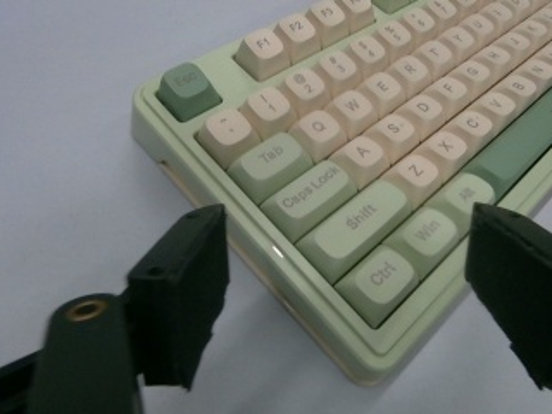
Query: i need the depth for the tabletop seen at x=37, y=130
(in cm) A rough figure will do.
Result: about 18 cm
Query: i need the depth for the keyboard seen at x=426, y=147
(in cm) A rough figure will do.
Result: about 14 cm
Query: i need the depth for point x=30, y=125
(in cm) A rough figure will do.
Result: about 19 cm
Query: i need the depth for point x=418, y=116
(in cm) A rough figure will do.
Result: about 15 cm
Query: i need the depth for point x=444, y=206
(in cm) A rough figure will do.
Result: about 13 cm
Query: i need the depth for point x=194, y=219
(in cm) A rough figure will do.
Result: about 9 cm
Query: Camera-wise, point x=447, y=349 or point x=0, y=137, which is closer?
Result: point x=447, y=349
